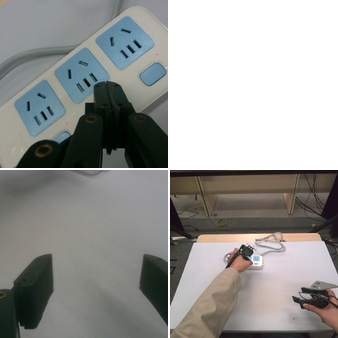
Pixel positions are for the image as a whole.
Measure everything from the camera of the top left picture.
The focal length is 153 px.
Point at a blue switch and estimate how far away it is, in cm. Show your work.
Position in the image: (153, 73)
Opposite edges: (143, 81), (162, 66)
Size in the image = √((162 - 143)² + (81 - 66)²) = 24 px
True size ≈ 1.8 cm
Depth = focal length · true size / size in the image = 153 · 1.8 / 24 = 11.5 cm
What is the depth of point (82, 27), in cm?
16.3
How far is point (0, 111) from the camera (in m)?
0.12
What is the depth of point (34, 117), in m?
0.12
